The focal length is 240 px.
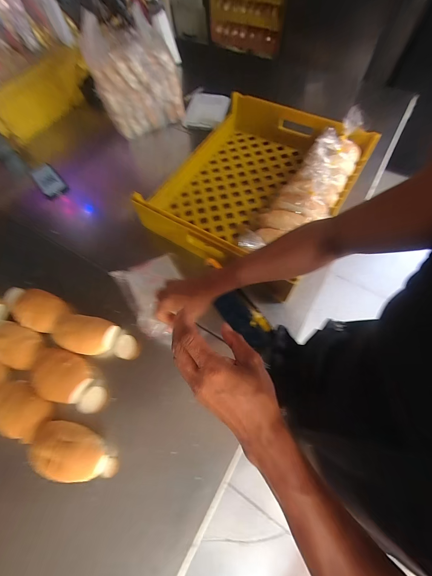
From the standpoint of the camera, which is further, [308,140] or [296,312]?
[308,140]

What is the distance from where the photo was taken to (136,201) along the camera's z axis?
25.24 inches

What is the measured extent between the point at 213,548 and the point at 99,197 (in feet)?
5.334

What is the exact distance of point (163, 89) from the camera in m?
0.867

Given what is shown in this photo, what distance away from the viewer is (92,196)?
3.774ft

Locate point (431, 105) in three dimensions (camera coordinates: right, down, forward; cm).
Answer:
(80.3, -68.1, 87.5)

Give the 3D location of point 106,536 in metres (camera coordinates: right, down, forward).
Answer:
(-0.203, 0.462, 0.464)

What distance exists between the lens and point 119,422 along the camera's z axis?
1.769 ft

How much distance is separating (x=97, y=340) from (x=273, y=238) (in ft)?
1.653

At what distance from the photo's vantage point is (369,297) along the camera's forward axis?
60.5 centimetres

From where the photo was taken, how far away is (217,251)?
2.016 feet

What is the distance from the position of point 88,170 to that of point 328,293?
1109 mm

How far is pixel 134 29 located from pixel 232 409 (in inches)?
49.27

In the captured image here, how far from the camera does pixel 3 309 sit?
2.110 ft

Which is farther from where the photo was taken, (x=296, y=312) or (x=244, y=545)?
(x=244, y=545)

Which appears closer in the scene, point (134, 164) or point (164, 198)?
point (164, 198)

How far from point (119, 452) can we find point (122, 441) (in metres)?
0.020

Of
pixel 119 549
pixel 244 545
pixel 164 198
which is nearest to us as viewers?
pixel 119 549

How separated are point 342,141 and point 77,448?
0.995 meters

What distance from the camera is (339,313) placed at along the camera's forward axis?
0.629 metres

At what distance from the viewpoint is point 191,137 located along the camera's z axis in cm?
93.7

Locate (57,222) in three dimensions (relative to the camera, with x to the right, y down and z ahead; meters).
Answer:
(-0.766, -0.319, 1.158)

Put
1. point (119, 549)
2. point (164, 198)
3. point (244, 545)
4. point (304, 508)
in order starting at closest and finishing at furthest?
point (304, 508)
point (119, 549)
point (164, 198)
point (244, 545)
